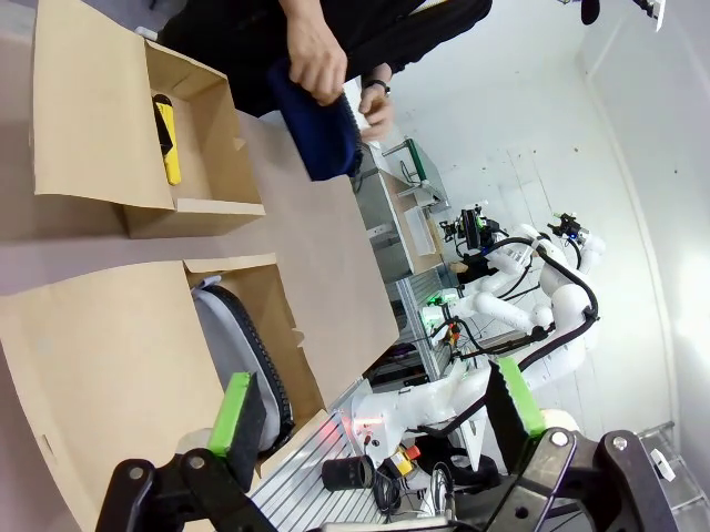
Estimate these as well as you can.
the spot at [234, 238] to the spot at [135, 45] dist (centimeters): 33.8
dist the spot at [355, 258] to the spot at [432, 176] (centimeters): 154.5
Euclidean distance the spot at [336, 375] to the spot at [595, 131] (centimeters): 320.9
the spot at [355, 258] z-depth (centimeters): 107.5
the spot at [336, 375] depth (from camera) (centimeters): 78.5
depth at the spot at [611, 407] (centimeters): 286.2
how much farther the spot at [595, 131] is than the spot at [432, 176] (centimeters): 38.8
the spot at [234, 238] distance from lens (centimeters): 62.2
